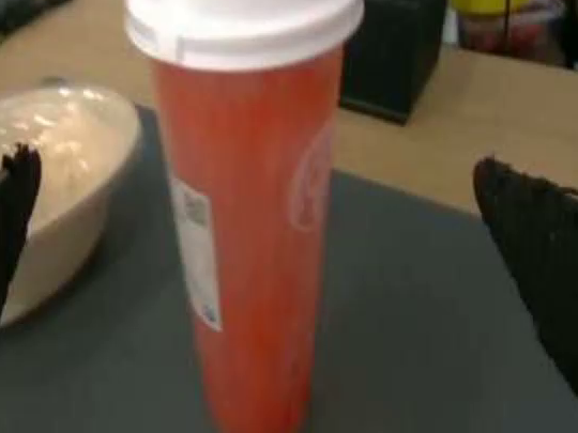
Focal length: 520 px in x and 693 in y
The z-distance from the camera to the surface at [490, 272] is 38 cm.
The range from the camera to the surface at [287, 293] is 24 cm.
The z-distance from the camera to the surface at [244, 117] is 18 cm.
Checking the surface at [432, 143] against the surface at [249, 98], the farther from the camera turns out to be the surface at [432, 143].
